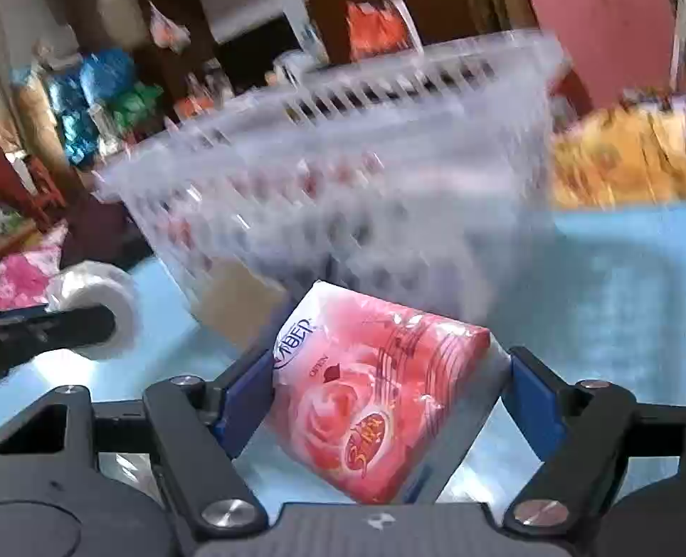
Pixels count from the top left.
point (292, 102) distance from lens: 42.6cm
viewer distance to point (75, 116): 306.6cm
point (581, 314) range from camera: 25.0cm
